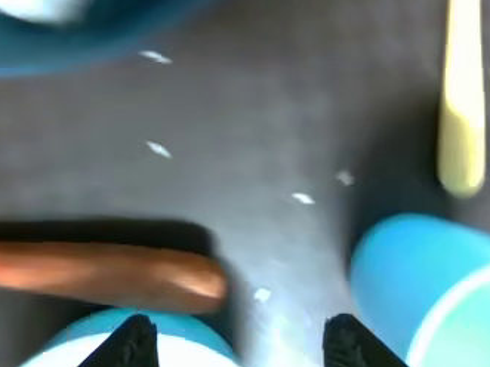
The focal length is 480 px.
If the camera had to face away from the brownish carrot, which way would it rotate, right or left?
Right.
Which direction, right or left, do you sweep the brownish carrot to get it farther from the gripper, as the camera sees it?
Left.
